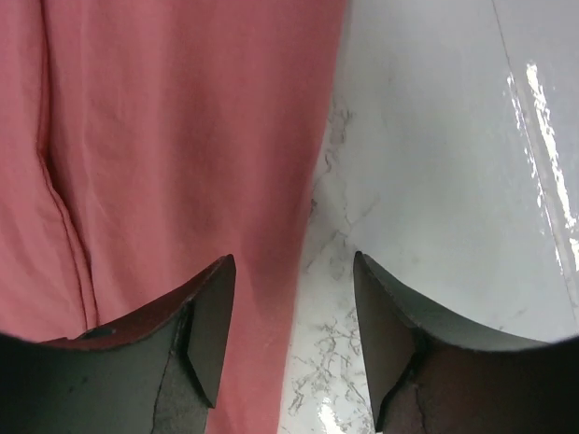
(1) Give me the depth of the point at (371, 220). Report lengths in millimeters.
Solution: 146 mm.
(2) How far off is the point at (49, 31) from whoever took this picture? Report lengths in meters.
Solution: 0.161 m.
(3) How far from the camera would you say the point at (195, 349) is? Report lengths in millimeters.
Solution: 92 mm.
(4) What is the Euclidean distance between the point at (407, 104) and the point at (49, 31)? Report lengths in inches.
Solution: 6.2 in.
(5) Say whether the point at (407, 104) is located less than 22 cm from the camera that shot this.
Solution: Yes.
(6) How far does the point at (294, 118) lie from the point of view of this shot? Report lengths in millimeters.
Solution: 132 mm.
